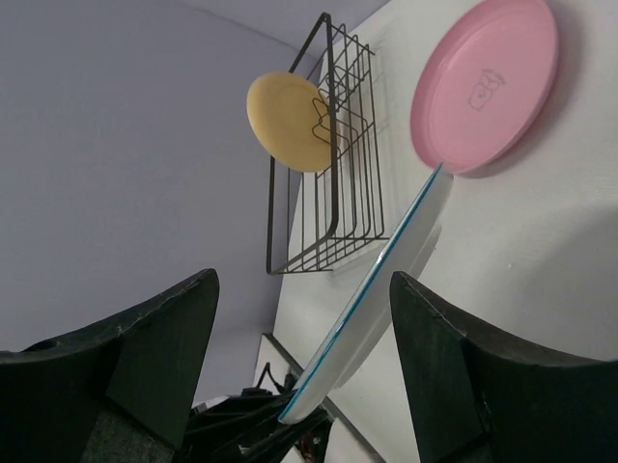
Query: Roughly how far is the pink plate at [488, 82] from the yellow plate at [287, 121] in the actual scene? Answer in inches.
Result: 12.3 inches
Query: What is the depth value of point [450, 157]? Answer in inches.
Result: 17.9 inches
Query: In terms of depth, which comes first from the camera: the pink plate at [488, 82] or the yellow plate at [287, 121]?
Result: the pink plate
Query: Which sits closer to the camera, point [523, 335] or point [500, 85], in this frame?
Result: point [523, 335]
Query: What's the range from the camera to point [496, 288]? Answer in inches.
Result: 14.7 inches
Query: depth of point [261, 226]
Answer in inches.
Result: 36.5 inches
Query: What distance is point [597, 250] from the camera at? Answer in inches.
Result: 11.7 inches
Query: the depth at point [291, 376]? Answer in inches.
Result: 29.4 inches
